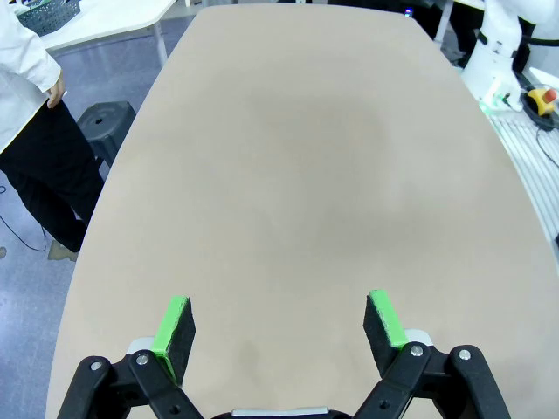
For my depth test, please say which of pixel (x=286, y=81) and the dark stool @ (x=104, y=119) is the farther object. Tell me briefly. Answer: The dark stool @ (x=104, y=119) is more distant.
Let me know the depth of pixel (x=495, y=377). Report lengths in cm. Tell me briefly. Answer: The depth is 23.4 cm.
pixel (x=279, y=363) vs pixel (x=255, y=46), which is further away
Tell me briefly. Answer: That would be pixel (x=255, y=46).
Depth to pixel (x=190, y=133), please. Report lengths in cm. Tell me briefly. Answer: 42.1 cm.
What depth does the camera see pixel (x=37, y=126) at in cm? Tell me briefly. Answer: Somewhere near 63.0 cm.
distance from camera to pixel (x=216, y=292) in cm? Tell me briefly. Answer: Around 29.3 cm.
